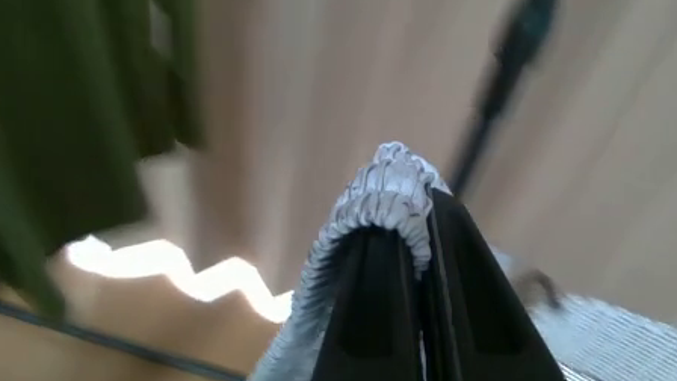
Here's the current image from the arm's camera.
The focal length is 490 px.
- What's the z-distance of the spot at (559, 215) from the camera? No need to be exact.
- 0.74 m.
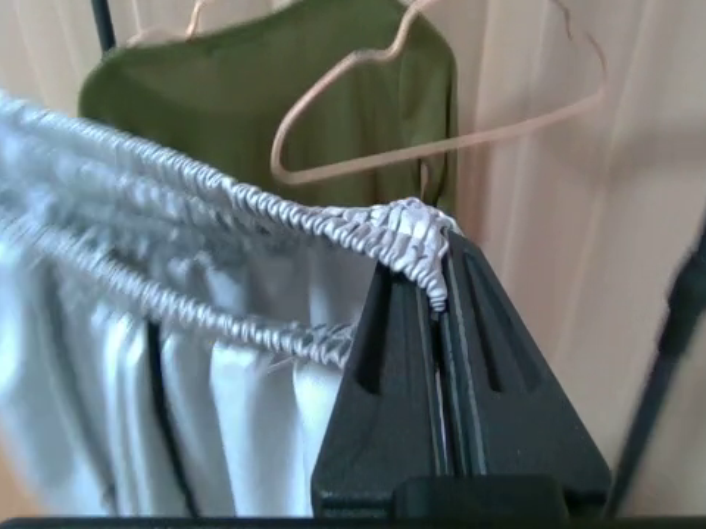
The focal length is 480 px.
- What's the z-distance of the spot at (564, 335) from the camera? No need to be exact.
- 0.72 m.
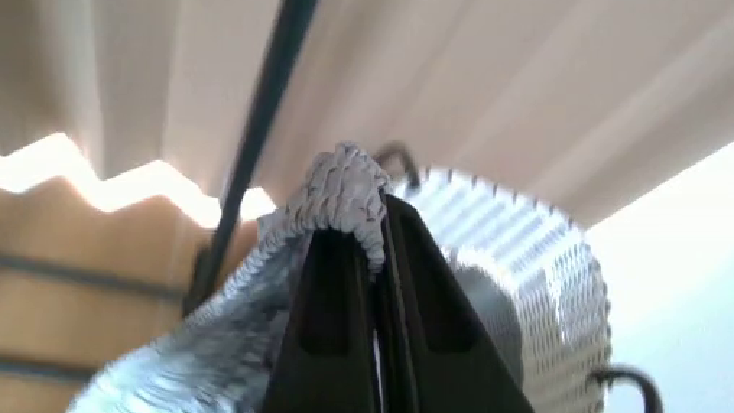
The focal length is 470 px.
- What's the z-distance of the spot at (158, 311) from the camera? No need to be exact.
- 0.79 m.
